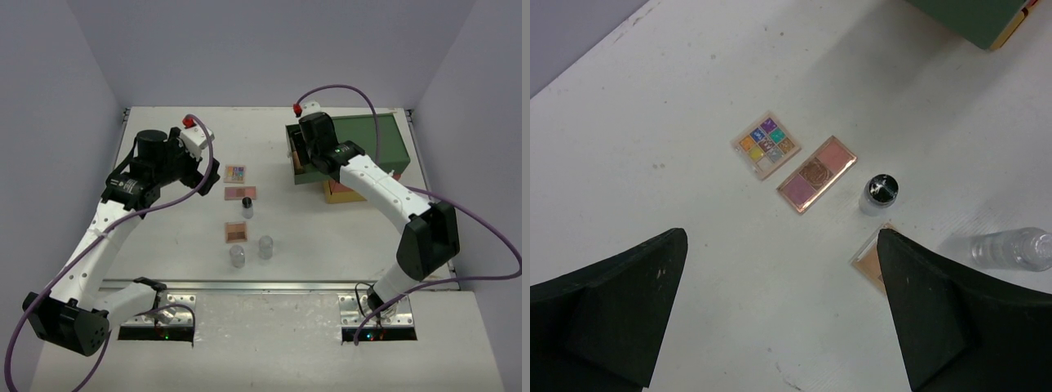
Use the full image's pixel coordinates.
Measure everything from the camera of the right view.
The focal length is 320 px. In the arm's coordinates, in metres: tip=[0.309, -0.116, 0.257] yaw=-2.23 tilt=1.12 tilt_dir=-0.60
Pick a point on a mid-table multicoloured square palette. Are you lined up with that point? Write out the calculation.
Mid-table multicoloured square palette: at (767, 140)
Spot straight below the gripper: (813, 260)
Error right in the picture ≈ -0.060 m
Error up in the picture ≈ 0.160 m
Picture right, in the arm's axes = (cos(yaw), sin(yaw)) = (cos(-2.23), sin(-2.23)) = (-0.612, -0.790)
Picture up, in the arm's axes = (-sin(yaw), cos(yaw)) = (0.790, -0.612)
Move = error right × picture right + error up × picture up = -0.060 × (-0.612, -0.790) + 0.160 × (0.790, -0.612) = (0.163, -0.051) m
Goal = tip + move = (0.309, -0.116) + (0.163, -0.051) = (0.472, -0.167) m
Length of the move = √(0.163² + (-0.051)²) = 0.171 m
Lined up (within 0.02 m)? 0.171 ≥ 0.02, so no
